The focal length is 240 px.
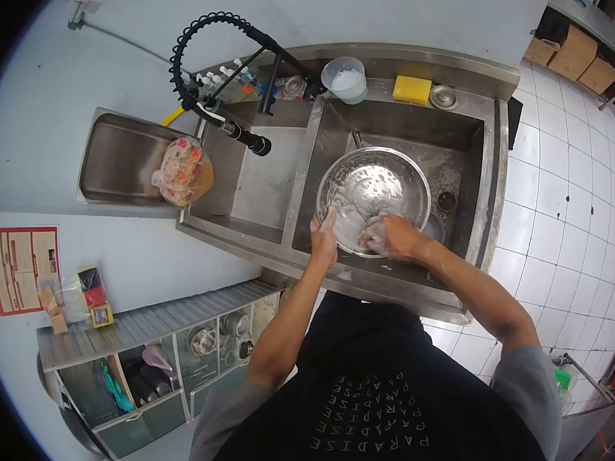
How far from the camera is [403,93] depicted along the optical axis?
0.559 meters

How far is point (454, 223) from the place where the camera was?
2.533 feet

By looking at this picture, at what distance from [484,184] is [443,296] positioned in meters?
0.328

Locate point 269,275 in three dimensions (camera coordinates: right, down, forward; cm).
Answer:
(-33.2, 39.5, 203.1)

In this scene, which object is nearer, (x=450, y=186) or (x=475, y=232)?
(x=475, y=232)

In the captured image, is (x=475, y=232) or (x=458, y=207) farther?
(x=458, y=207)

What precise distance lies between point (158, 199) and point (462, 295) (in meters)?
1.168

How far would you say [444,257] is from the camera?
0.376 m

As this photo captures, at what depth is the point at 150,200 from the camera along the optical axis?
91.8cm

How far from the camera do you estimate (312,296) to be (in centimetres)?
47.1

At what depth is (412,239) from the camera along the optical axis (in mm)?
417

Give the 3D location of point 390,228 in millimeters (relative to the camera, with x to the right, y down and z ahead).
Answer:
(163, -3, 443)

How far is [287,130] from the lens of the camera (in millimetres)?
1085

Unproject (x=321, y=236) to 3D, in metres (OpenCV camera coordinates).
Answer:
(0.028, 0.013, 0.475)

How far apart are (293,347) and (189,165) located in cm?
81.1

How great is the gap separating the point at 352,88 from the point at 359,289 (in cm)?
58.8

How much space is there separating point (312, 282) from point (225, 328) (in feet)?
3.908

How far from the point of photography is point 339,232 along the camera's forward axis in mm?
527

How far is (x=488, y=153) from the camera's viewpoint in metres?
0.481

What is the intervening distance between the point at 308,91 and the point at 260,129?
2.041 ft
